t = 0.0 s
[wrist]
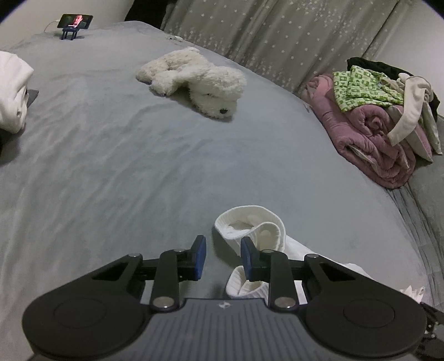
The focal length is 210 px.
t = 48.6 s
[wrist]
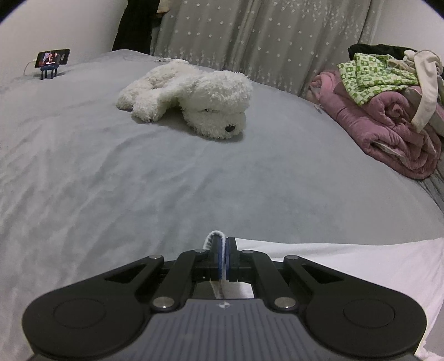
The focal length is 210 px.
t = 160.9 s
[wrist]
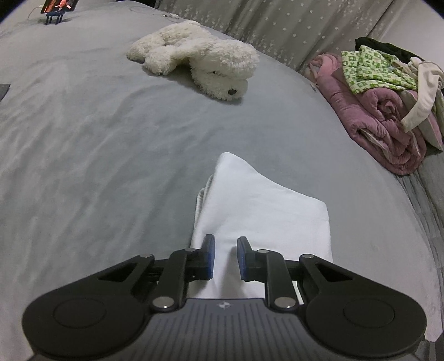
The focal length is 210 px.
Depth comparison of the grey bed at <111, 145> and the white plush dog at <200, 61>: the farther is the white plush dog.
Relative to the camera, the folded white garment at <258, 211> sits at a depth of 18.9 cm.
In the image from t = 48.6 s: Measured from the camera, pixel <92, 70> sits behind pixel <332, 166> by 19.6 cm.
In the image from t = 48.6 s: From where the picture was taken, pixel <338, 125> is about 86.5 cm away.
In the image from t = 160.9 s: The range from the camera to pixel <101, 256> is 12.7 cm.
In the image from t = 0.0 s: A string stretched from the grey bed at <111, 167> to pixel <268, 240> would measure 20.7 cm.
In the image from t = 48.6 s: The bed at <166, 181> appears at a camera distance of 22.8 cm.
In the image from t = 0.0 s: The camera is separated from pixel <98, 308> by 5.0 cm.
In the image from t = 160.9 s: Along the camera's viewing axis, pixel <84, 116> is 19.2 cm out.
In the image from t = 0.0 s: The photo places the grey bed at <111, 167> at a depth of 23.1 cm.
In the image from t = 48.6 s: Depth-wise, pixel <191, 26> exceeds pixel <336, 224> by 145.9 cm.
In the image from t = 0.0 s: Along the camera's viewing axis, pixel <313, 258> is 8.7 cm out.
